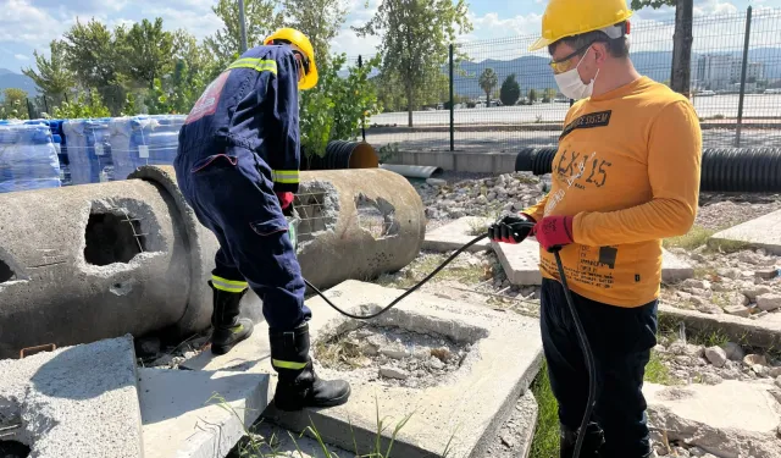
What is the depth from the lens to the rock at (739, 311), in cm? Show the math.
Opposite edges: (723, 308), (751, 313)
Physical size parallel to the image plane ≈ 19.6 cm
Size in the image = sqrt((751 - 723)^2 + (313 - 308)^2) = 28 px
Focal length ≈ 560 px
Depth = focal length * physical size / size in the image = 560 * 19.6 / 28 = 392.0 cm
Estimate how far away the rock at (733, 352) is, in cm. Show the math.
Opposite edges: (720, 345), (742, 359)
Physical size parallel to the image plane ≈ 16.2 cm
Size in the image = sqrt((742 - 720)^2 + (359 - 345)^2) = 26 px
Depth = focal length * physical size / size in the image = 560 * 16.2 / 26 = 348.9 cm
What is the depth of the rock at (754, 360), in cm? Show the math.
Opposite edges: (742, 360), (766, 359)
Physical size parallel to the image plane ≈ 14.3 cm
Size in the image = sqrt((766 - 742)^2 + (360 - 359)^2) = 24 px
Depth = focal length * physical size / size in the image = 560 * 14.3 / 24 = 333.7 cm
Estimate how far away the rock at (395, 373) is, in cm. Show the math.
Opposite edges: (379, 369), (407, 376)
Physical size parallel to the image plane ≈ 15.3 cm
Size in the image = sqrt((407 - 379)^2 + (376 - 369)^2) = 29 px
Depth = focal length * physical size / size in the image = 560 * 15.3 / 29 = 295.4 cm
